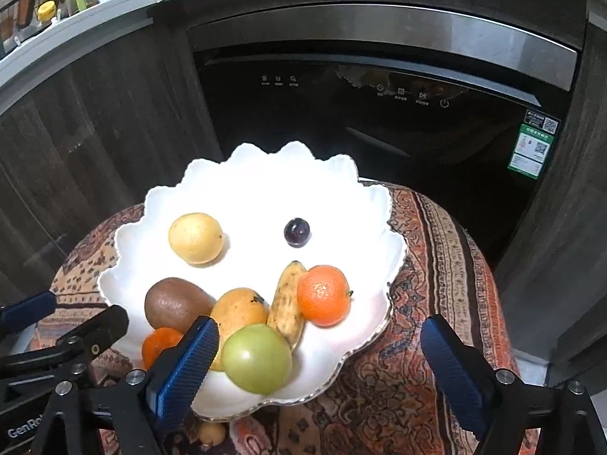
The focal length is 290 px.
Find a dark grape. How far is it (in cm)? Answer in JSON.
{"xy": [298, 227], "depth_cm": 28.2}
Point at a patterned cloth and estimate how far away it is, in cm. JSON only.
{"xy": [377, 448], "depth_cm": 16.7}
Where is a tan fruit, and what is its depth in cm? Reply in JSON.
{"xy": [239, 307], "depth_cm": 21.6}
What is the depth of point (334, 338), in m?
0.211
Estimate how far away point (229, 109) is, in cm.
48.3
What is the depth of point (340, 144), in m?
0.426
